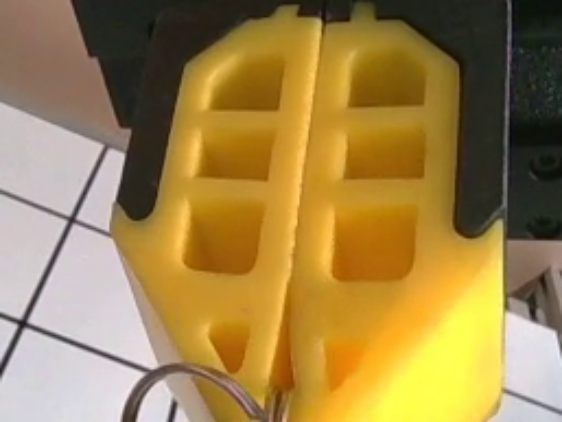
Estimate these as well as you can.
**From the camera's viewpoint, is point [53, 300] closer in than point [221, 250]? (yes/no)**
no

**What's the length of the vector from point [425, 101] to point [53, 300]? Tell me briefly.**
Approximately 45.4 centimetres.

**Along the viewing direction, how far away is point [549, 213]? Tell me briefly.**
16.6 centimetres, roughly.

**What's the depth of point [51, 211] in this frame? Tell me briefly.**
The camera is 59.0 centimetres from point [51, 211].

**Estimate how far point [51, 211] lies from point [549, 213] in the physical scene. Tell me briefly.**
Looks like 47.3 centimetres.

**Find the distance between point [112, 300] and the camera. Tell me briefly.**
Maybe 55.4 centimetres.

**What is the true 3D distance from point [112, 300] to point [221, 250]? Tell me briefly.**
Roughly 45.1 centimetres.

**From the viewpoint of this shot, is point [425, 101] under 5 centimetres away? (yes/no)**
no

